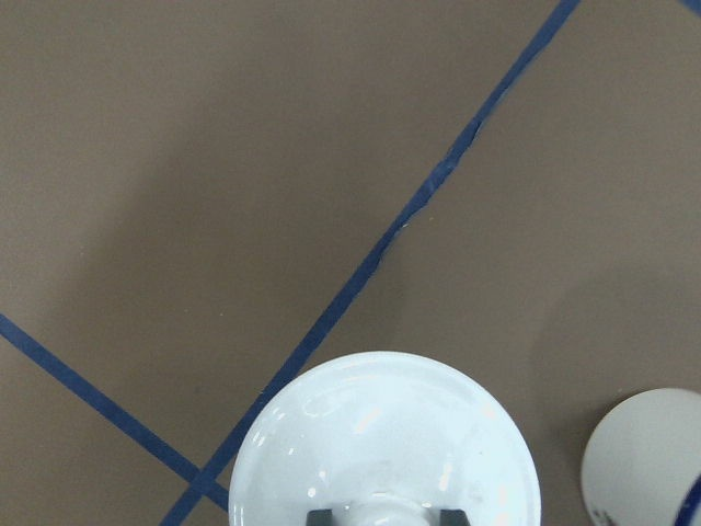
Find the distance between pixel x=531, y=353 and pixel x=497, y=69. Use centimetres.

16.6

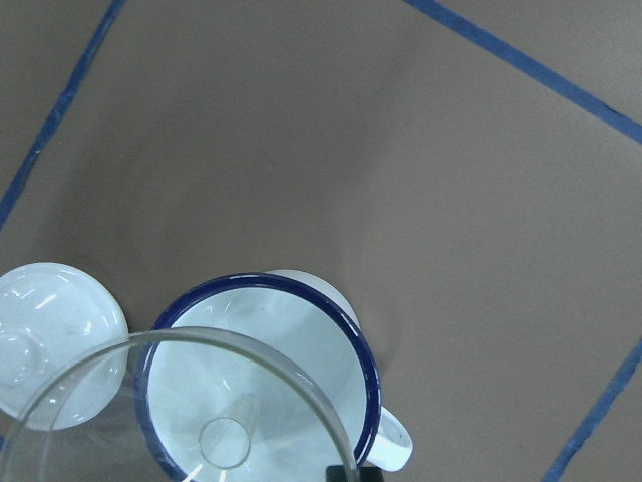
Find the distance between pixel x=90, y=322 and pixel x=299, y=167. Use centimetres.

16.4

